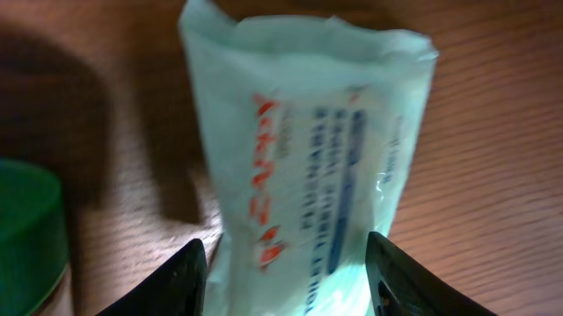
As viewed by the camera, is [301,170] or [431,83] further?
[431,83]

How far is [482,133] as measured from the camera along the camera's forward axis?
0.390ft

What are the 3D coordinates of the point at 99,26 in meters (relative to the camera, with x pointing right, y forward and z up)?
(-0.054, 0.085, 0.039)

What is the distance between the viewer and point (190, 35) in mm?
87

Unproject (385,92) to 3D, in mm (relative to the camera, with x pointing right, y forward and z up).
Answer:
(34, 91, 21)

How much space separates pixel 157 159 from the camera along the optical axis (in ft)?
0.325

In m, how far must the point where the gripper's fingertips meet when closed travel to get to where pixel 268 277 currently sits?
0.006

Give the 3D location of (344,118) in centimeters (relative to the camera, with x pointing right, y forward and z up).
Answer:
(2.0, 8.7, 1.2)

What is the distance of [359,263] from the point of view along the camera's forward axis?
0.334ft

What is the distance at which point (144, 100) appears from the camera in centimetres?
9.3

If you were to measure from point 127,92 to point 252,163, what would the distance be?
47mm

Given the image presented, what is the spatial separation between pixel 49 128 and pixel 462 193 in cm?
16.1

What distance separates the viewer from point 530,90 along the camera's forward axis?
0.384ft

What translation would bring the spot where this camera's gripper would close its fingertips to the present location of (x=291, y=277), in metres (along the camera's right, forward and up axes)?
(0.004, 0.001, -0.006)

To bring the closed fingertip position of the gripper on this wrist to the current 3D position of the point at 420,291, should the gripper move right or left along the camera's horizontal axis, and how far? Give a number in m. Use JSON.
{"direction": "right", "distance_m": 0.031}

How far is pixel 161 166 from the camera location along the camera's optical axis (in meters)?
0.100

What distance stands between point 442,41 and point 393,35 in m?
0.022

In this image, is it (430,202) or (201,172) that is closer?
(201,172)

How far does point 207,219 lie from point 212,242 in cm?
1.0

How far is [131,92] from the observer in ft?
0.300

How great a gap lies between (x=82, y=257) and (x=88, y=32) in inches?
3.11

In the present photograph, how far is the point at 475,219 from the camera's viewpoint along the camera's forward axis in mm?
131

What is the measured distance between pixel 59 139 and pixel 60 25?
35mm

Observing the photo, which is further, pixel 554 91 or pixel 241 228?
pixel 554 91

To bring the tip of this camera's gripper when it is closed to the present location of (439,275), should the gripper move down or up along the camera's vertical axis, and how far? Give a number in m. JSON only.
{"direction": "down", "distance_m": 0.023}
